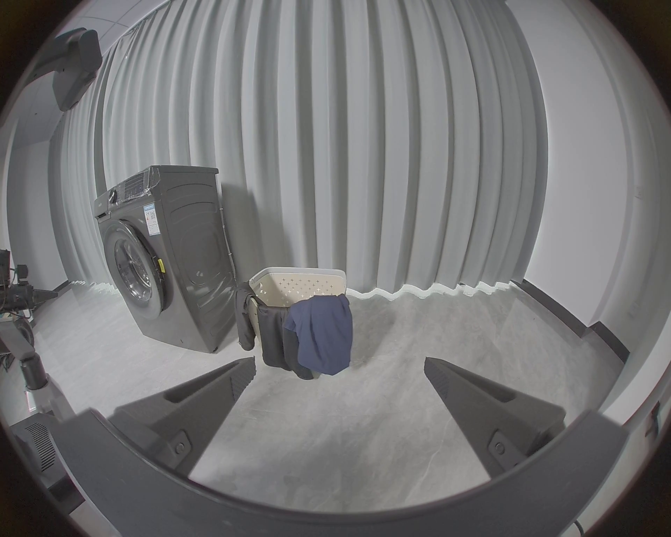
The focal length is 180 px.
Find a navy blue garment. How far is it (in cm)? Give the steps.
Location: (320, 321)
Opposite edges: (297, 336), (352, 333)
Span in the image = √((352 − 297)² + (336 − 333)²) = 55 px
Actual span ≈ 17.3 cm
Depth = focal length × actual span / span in the image = 180 × 17.3 / 55 = 56.6 cm
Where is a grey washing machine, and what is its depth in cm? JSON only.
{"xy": [168, 260], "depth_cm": 51.9}
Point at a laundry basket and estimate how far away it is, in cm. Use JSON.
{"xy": [278, 286], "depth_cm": 83.4}
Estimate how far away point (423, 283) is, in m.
1.162
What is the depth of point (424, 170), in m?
0.903
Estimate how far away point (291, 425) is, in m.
0.481
